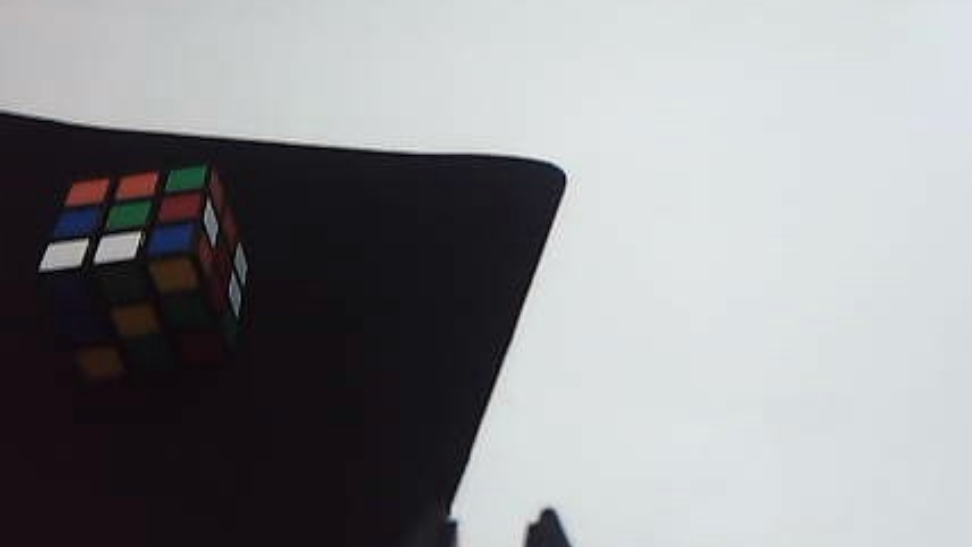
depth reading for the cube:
15.0 inches
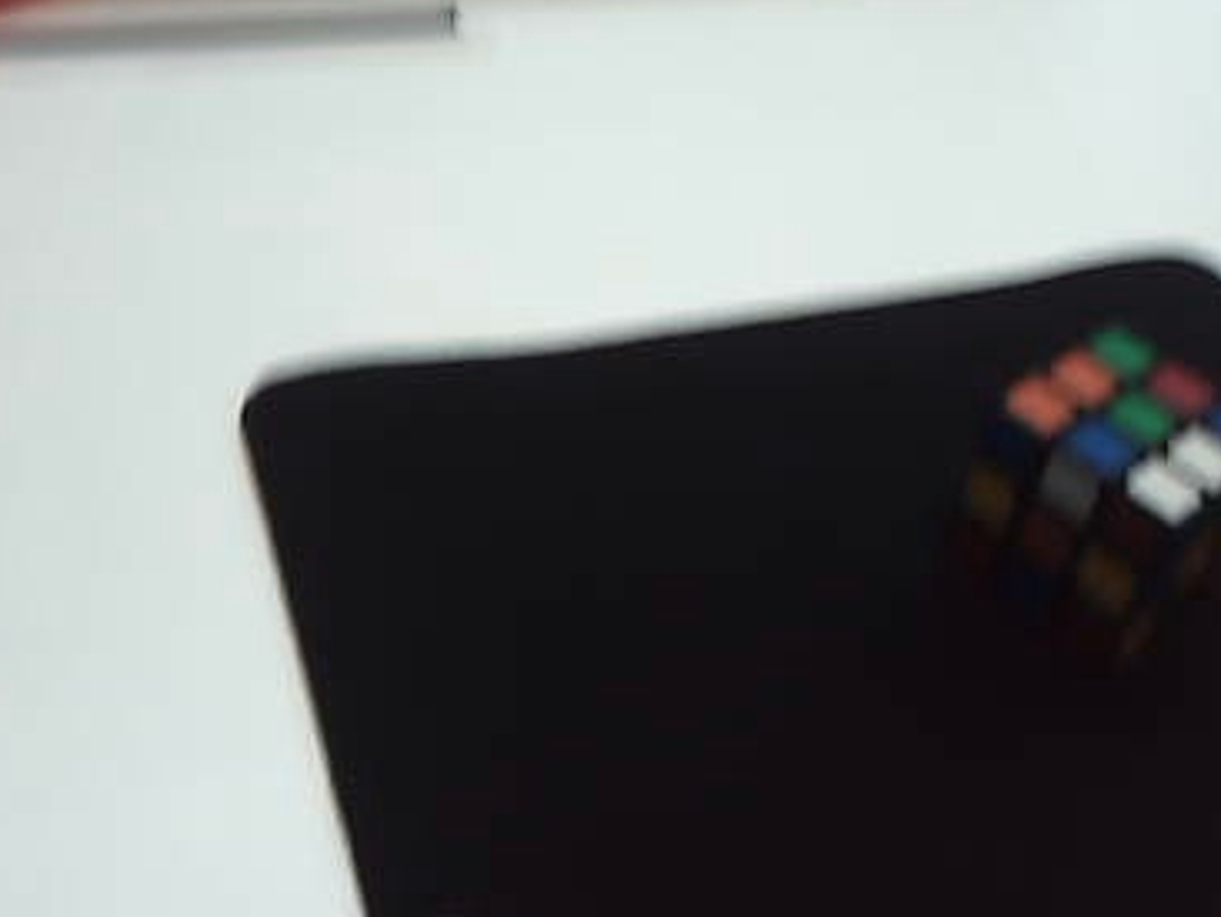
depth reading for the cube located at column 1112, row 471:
15.2 inches
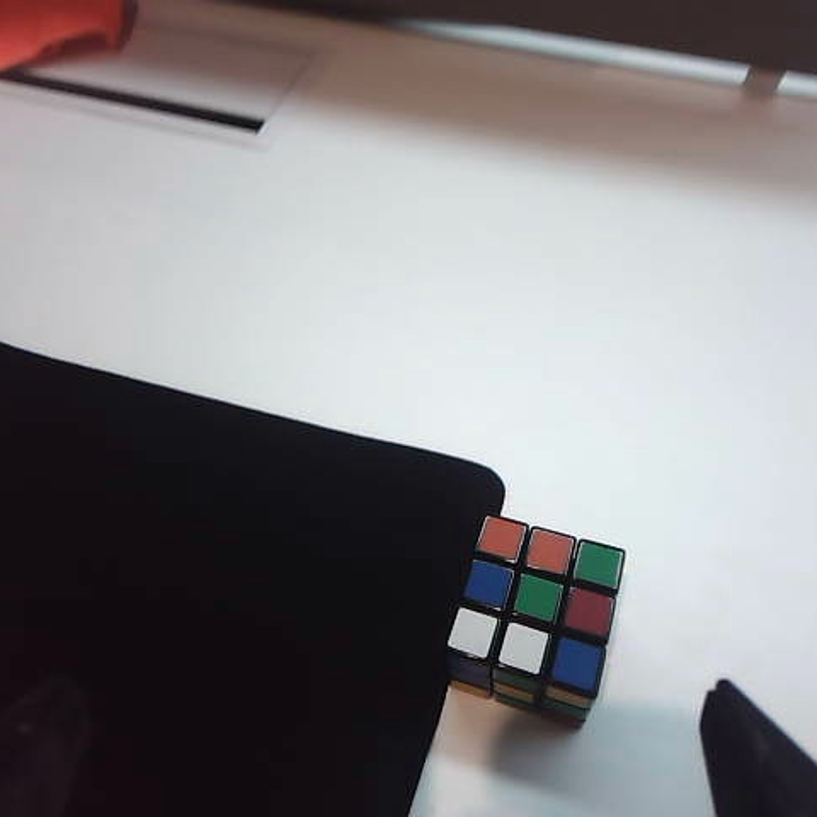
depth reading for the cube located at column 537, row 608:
11.2 inches
